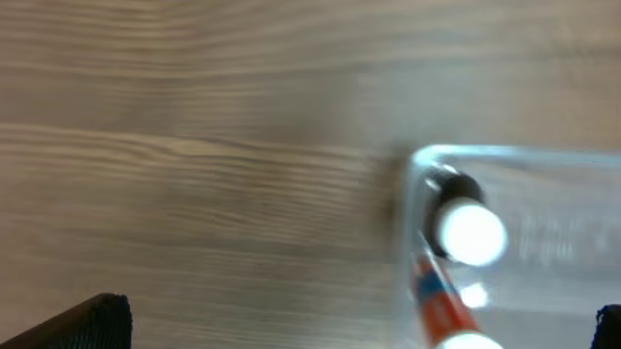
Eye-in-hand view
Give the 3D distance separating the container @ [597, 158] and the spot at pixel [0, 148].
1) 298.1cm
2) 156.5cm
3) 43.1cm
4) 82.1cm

3

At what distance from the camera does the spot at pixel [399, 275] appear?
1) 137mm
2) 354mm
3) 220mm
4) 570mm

2

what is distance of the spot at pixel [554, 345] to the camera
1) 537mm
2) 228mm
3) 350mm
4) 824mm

3

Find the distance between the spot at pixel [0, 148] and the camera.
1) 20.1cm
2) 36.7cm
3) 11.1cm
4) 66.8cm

2

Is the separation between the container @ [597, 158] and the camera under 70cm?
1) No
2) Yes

2

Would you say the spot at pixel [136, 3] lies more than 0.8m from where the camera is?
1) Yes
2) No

2

